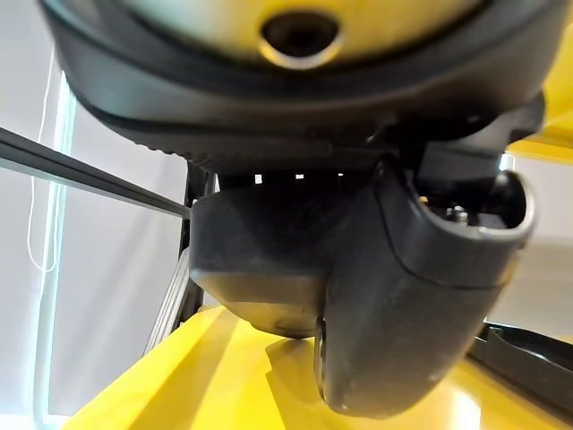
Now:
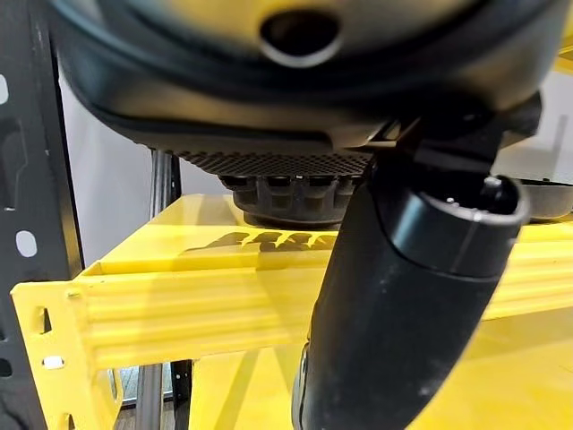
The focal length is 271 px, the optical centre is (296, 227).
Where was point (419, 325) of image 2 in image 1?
on the gripper
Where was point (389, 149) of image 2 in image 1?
on the gripper
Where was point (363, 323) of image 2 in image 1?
on the gripper
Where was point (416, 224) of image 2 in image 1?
on the gripper
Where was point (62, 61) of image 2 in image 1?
on the gripper
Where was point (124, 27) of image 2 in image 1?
on the gripper
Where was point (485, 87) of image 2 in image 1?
on the gripper
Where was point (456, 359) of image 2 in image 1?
on the gripper
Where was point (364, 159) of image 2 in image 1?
on the gripper
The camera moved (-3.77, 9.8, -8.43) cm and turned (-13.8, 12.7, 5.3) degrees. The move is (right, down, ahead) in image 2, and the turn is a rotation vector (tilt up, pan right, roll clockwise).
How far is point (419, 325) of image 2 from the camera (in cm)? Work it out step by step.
In image 1: it moves with the camera, so can't triangulate
Depth ~ 6.3 cm
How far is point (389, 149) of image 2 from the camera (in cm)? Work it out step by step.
In image 1: it moves with the camera, so can't triangulate
Depth ~ 6.4 cm
